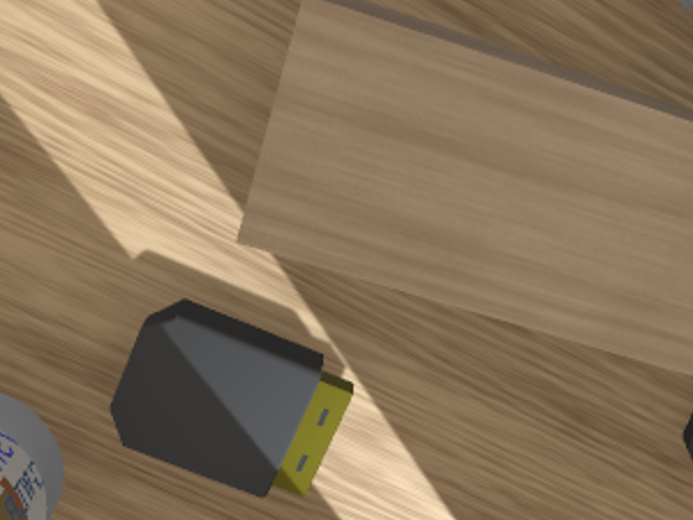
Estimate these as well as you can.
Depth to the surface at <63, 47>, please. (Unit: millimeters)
approx. 245 millimeters
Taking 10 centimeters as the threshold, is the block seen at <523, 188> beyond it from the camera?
yes
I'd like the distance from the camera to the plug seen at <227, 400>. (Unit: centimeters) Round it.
approx. 25 centimeters
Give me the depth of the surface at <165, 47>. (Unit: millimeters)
approx. 244 millimeters
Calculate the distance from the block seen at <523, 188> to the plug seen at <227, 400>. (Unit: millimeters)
approx. 82 millimeters
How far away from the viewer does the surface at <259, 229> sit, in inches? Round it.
approx. 9 inches
